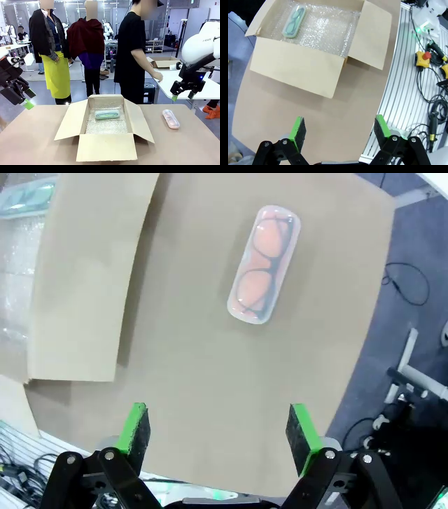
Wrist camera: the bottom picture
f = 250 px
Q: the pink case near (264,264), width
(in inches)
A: Side to side, the width of the pink case near (264,264) is about 2.6 in.
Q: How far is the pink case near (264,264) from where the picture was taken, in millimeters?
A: From the lens, the pink case near (264,264) is about 335 mm away.
